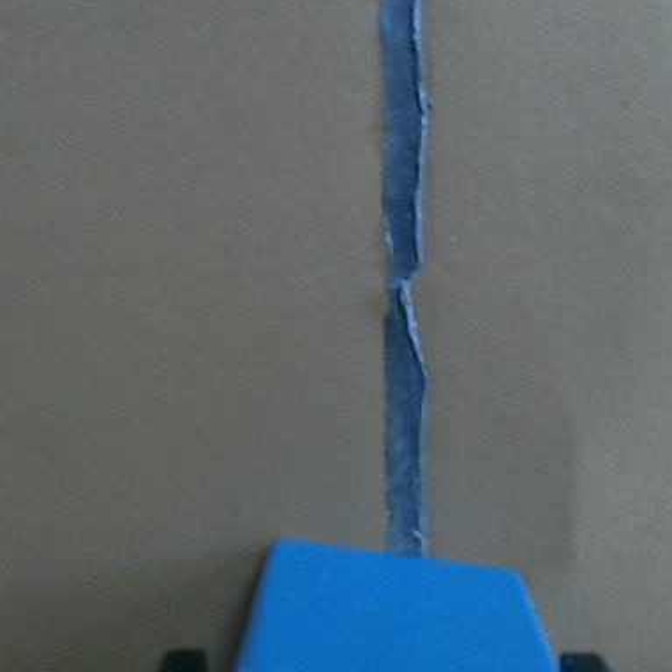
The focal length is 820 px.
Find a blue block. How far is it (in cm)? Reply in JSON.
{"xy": [334, 609], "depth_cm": 13.9}
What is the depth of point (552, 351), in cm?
16.2
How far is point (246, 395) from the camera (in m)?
0.165
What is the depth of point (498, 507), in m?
0.164
